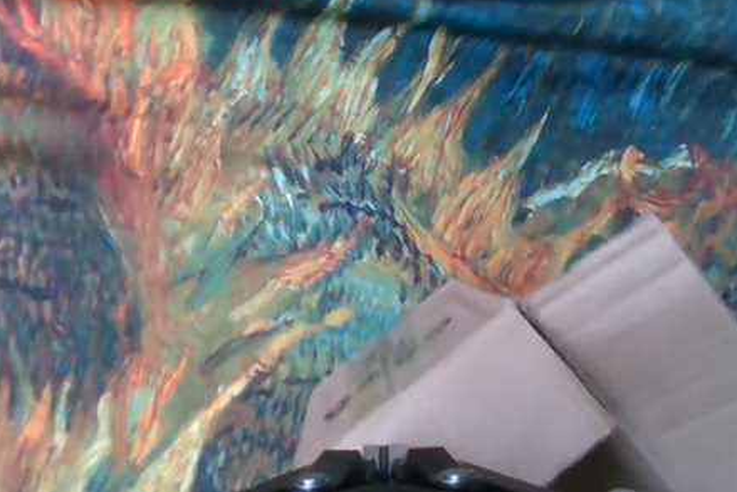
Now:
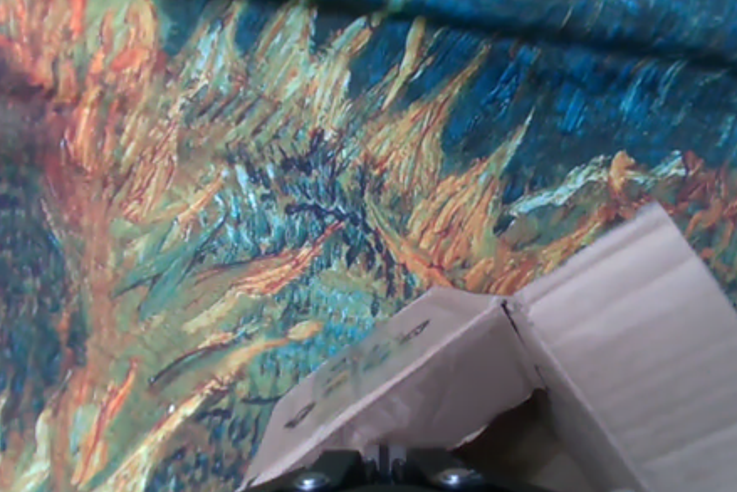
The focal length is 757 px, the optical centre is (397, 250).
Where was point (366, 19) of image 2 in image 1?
[392, 29]
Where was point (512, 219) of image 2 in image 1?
[529, 211]
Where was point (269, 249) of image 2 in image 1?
[305, 244]
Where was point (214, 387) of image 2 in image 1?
[258, 369]
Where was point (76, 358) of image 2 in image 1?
[132, 345]
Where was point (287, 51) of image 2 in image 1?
[319, 61]
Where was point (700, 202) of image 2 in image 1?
[706, 192]
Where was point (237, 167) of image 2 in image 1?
[275, 169]
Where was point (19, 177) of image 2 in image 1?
[77, 183]
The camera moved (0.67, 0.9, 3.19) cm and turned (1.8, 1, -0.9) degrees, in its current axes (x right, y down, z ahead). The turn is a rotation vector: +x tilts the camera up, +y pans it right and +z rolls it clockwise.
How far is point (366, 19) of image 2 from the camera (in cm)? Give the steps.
Match in image 1: (392, 29)
Lens distortion: small
Corrected for the turn = (392, 29) rotated by (-1.8, -1, 0.9) degrees = (382, 54)
Disparity in y = 54 - 19 = 35 px
Pixels from centre = 54 - 250 = -196 px
Depth = (focal length · move down - pixels from centre · move ahead) / disparity = (757 · 0.9 - (-196) · 3.19) / 35 = (681.3 - (-625.24)) / 35 = 1306.54 / 35 = 37.3 cm
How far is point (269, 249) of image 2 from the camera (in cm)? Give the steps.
Match in image 1: (305, 244)
Lens distortion: small
Corrected for the turn = (305, 244) rotated by (-1.8, -1, 0.9) degrees = (291, 266)
Disparity in x = 291 - 269 = 22 px
Pixels from centre = 291 - 397 = -106 px
Depth = (focal length · move right - pixels from centre · move ahead) / disparity = (757 · 0.67 - (-106) · 3.19) / 22 = (507.19 - (-338.14)) / 22 = 845.33 / 22 = 38.4 cm
